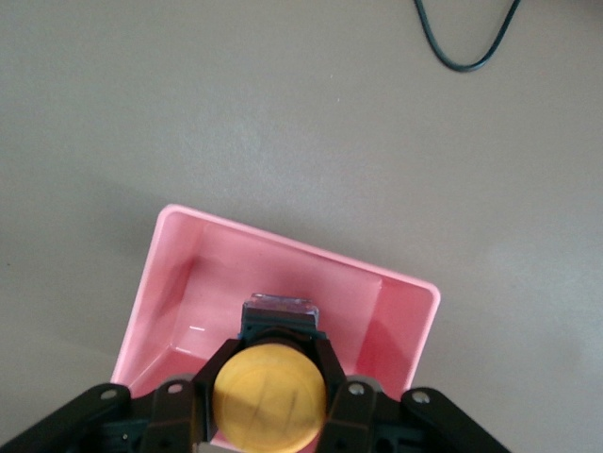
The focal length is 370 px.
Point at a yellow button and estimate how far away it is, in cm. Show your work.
Pixel: (268, 389)
Opposite edges: (213, 398), (325, 398)
Size in the image = 325 - 213 = 112 px
Physical size ≈ 3.8 cm
Depth = focal length * physical size / size in the image = 370 * 3.8 / 112 = 12.6 cm
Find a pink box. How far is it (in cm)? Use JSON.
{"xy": [208, 261], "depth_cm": 24.9}
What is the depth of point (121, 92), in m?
0.24
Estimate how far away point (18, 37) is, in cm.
23.2
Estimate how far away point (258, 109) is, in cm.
24.5
